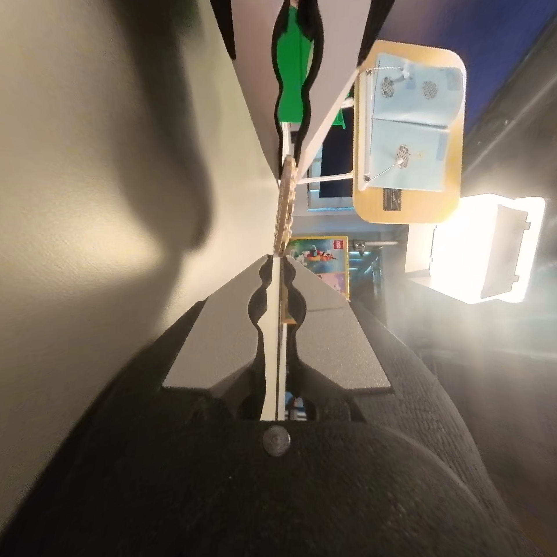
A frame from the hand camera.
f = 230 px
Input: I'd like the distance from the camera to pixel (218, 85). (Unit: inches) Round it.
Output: 6 inches
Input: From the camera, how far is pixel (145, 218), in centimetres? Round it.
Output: 9 centimetres
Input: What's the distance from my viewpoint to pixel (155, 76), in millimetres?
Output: 93 millimetres
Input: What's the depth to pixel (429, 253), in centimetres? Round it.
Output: 71 centimetres
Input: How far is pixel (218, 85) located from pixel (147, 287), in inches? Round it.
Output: 6 inches
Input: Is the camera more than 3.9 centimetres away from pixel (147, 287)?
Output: yes
